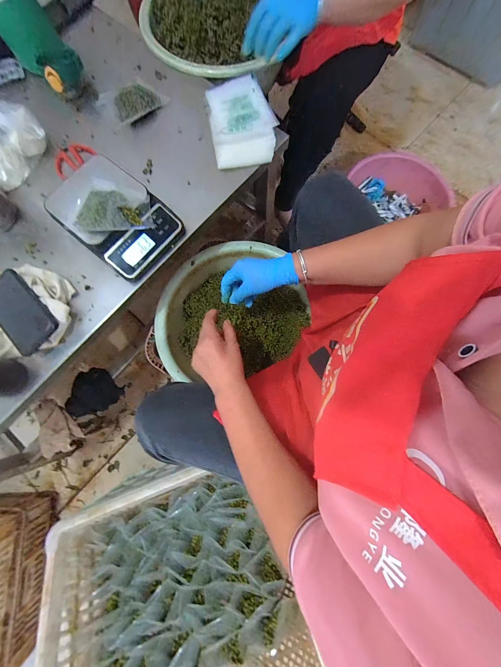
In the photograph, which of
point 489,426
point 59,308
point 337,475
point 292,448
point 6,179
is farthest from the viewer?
point 6,179

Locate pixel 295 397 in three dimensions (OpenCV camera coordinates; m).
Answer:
(0.076, 0.108, 0.435)

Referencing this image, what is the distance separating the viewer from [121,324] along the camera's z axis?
0.897 metres

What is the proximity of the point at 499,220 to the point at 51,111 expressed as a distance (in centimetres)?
85.5

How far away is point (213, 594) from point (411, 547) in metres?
0.492

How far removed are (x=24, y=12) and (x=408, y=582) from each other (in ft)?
3.264

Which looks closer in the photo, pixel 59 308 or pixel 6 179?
pixel 59 308

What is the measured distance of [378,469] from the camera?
0.185 m

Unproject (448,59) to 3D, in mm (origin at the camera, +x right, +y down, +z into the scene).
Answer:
(950, -1318, 1231)

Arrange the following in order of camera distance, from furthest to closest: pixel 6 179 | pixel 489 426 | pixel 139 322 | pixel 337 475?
pixel 139 322 > pixel 6 179 > pixel 337 475 > pixel 489 426

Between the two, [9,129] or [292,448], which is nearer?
[292,448]

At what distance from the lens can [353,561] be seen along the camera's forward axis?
0.573 ft

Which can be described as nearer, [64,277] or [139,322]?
[64,277]

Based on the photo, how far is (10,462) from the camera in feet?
1.983

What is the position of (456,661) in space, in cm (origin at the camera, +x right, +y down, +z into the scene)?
(9.2, 14.7, 11.5)

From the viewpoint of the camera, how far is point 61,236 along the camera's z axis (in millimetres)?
505

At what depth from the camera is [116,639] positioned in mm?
433

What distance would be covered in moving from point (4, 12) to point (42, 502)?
117.8cm

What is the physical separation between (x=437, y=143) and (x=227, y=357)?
1401mm

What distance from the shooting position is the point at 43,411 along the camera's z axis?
64.7 cm

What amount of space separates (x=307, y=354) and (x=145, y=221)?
1.280ft

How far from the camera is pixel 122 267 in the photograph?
463mm

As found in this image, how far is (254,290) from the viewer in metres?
0.442
